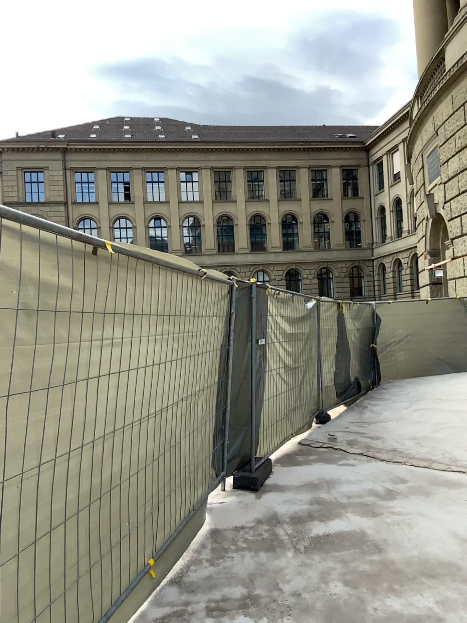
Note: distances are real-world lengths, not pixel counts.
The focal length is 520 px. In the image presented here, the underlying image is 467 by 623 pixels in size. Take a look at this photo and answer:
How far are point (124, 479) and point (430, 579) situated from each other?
1912mm

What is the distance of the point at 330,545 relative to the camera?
3574mm

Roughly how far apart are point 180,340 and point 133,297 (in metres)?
0.88

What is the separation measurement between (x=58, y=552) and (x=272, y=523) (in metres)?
2.20

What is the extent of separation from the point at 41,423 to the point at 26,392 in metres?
0.16

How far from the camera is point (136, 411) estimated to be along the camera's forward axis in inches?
112

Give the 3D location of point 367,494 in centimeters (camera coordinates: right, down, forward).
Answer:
(118, 164, 462)

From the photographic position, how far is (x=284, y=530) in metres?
3.84

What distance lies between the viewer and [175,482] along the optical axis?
11.8 feet

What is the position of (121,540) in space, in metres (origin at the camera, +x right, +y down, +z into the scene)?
(-0.60, 1.22, 2.75)

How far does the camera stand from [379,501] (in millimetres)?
4430

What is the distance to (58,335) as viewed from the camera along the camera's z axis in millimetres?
2100

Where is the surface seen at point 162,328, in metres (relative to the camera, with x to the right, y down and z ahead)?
(-0.44, 0.12, 3.21)

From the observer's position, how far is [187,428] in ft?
12.6

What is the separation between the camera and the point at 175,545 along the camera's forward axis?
352 centimetres

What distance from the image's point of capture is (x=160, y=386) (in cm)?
322

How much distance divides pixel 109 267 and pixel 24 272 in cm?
60
